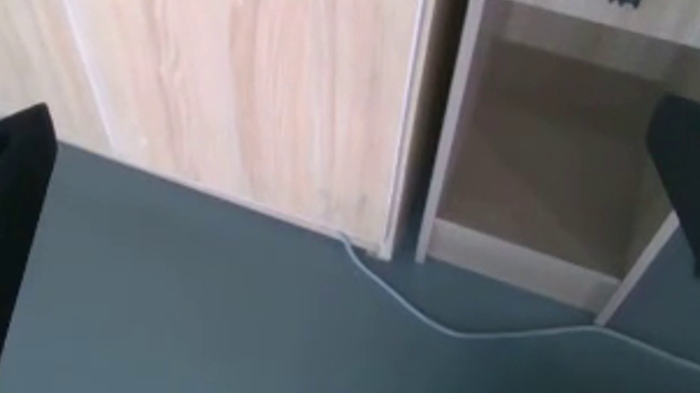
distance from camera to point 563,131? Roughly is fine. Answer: ~123 cm
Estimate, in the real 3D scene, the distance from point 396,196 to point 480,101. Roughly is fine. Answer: ~30 cm
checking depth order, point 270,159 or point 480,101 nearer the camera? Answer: point 270,159
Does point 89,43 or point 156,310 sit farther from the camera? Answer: point 156,310
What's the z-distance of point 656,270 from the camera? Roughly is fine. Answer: ~126 cm
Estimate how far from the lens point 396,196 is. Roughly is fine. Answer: ~105 cm
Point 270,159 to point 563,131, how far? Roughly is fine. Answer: ~48 cm
